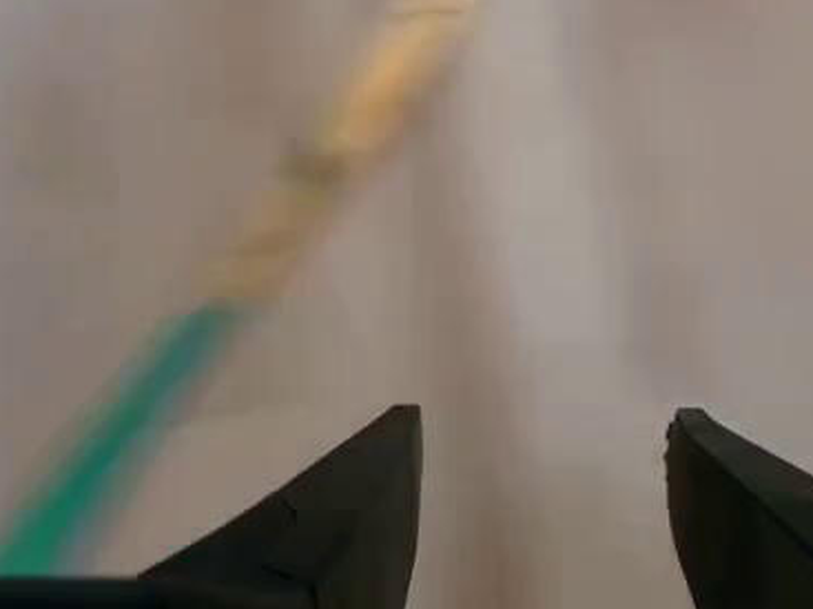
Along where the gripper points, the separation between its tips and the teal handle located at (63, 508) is 0.06 m.
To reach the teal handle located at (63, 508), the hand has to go left.
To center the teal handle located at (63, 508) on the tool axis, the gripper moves 0.12 m to the left and 0.06 m down.
